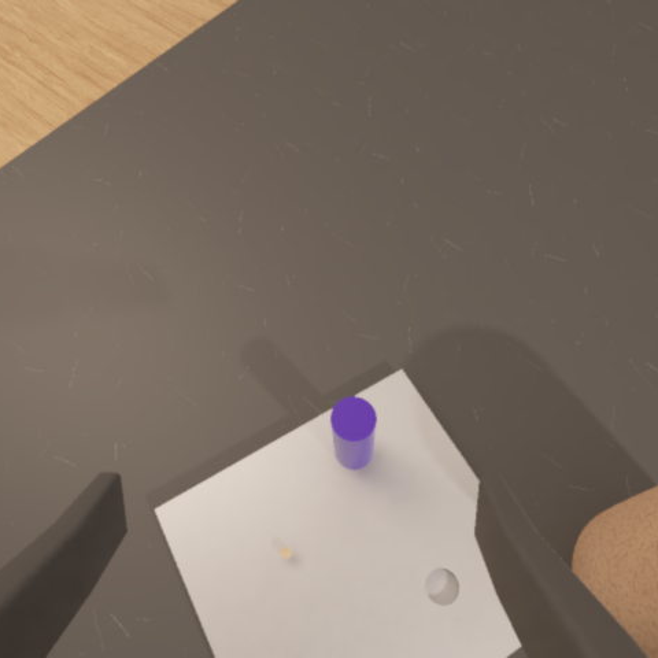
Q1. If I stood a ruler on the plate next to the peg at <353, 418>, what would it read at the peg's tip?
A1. 6.8 centimeters

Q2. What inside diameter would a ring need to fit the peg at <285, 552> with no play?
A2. 0.6 centimeters

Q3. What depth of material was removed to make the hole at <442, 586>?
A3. 0.8 centimeters

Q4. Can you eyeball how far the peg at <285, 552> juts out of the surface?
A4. 0.8 centimeters

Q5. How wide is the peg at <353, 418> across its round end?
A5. 2.5 centimeters

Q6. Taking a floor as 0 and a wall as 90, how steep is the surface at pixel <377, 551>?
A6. 0°

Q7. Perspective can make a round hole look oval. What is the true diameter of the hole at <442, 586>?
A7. 2.0 centimeters

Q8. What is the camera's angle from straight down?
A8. 27°

